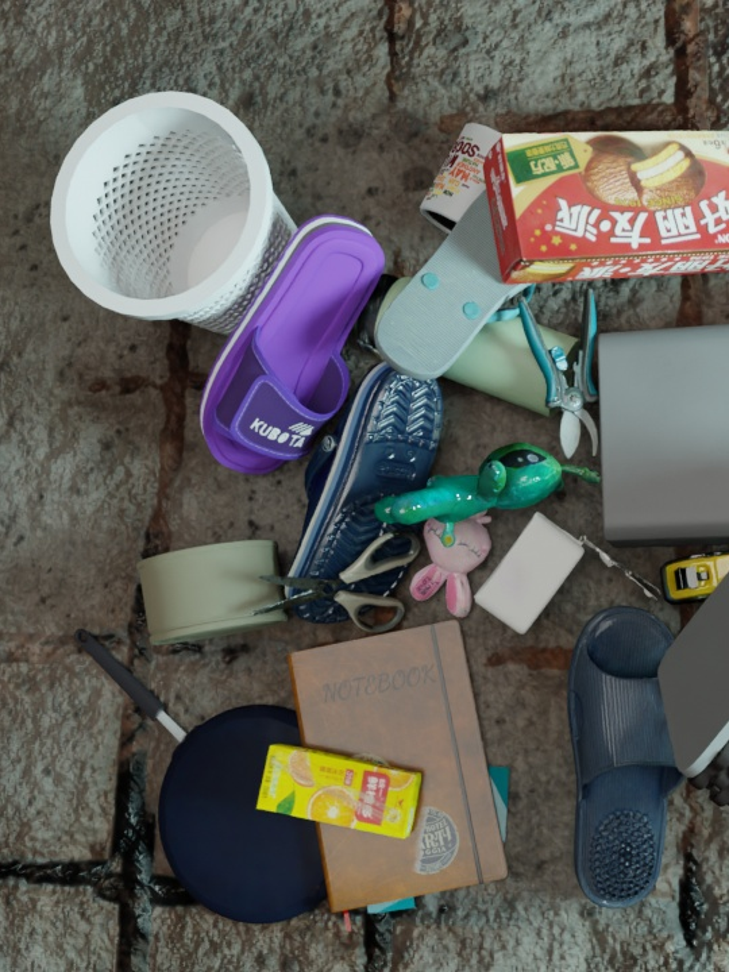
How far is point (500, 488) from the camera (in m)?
1.036
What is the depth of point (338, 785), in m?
1.067
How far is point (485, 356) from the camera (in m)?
1.097
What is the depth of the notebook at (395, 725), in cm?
111.7
